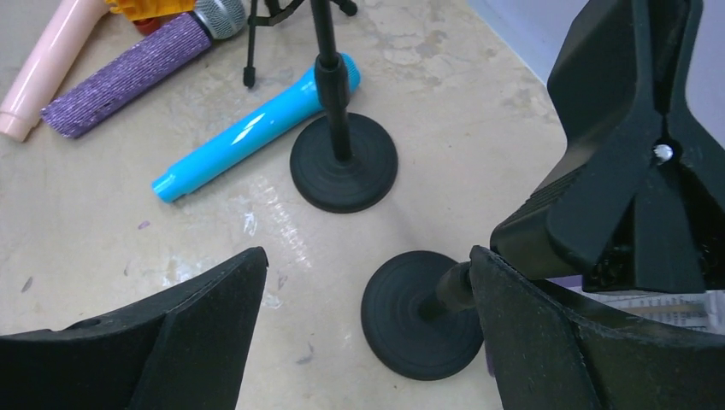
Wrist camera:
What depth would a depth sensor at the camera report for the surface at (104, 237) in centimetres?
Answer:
35.8 cm.
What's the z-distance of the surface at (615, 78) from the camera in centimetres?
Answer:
11.8 cm.
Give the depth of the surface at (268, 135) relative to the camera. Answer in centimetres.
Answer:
37.1 cm.
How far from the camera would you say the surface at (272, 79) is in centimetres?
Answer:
42.3 cm.
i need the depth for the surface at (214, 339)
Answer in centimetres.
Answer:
10.1 cm.
